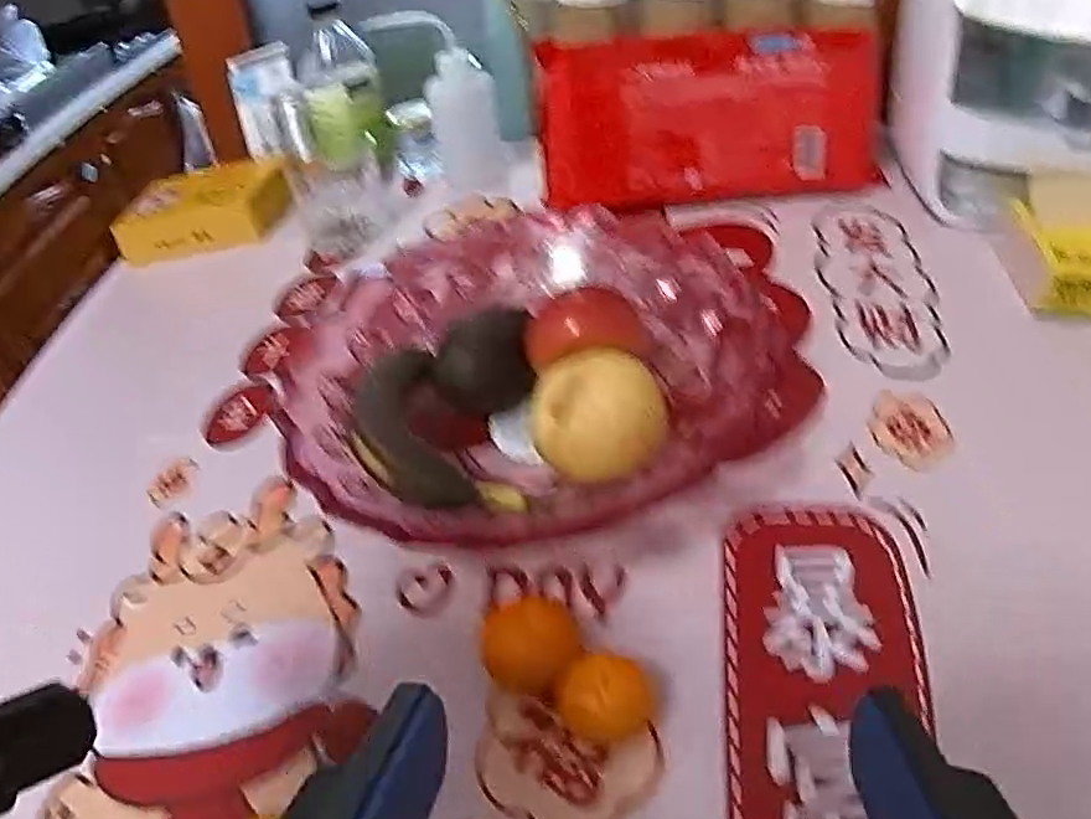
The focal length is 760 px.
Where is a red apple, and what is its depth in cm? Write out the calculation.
Position in the image: (584, 323)
Opposite edges: (527, 333), (641, 318)
Apparent size = sqrt((641 - 527)**2 + (333 - 318)**2) = 115 px
Real size ~ 6.5 cm
Depth = focal length * real size / apparent size = 760 * 6.5 / 115 = 43.0 cm
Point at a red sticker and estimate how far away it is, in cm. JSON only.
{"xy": [759, 678], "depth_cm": 33.5}
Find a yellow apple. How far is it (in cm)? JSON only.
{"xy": [598, 413], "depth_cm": 36.1}
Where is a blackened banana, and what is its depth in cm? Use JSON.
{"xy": [396, 437], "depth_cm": 36.4}
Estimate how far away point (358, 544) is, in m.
0.392
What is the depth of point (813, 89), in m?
0.533
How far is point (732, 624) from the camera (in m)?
0.354
